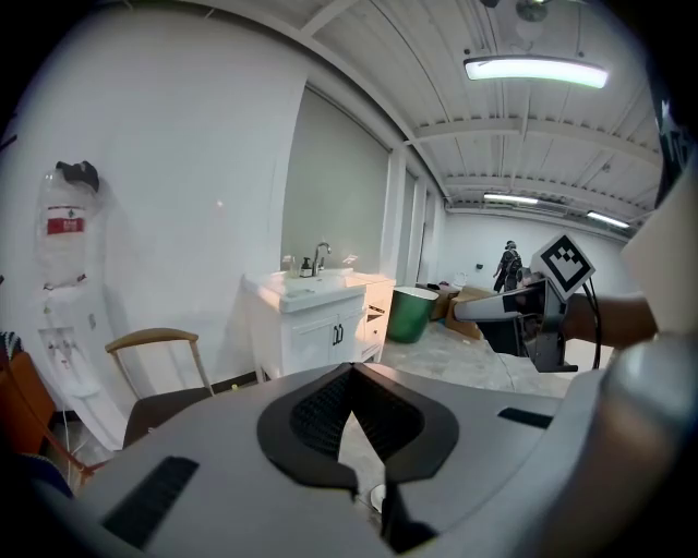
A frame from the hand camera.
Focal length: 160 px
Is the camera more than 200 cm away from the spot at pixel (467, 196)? yes
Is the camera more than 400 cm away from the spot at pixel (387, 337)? no
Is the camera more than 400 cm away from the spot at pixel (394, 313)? no
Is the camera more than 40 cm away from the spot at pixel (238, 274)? yes
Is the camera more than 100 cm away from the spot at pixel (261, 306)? no
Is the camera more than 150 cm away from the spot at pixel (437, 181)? yes
